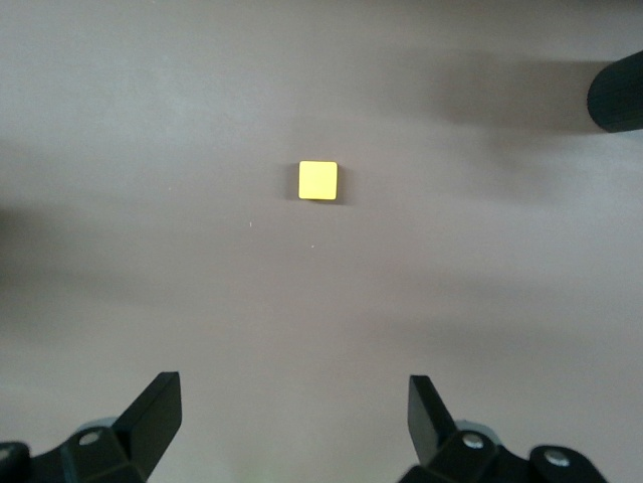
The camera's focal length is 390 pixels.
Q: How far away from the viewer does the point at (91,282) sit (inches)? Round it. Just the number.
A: 24
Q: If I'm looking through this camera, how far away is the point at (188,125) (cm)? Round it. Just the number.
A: 56
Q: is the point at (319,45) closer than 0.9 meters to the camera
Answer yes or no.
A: Yes.
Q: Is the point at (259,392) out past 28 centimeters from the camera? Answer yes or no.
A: Yes.
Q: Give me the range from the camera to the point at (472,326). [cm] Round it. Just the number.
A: 60
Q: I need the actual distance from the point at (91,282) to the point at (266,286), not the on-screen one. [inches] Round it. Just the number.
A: 11
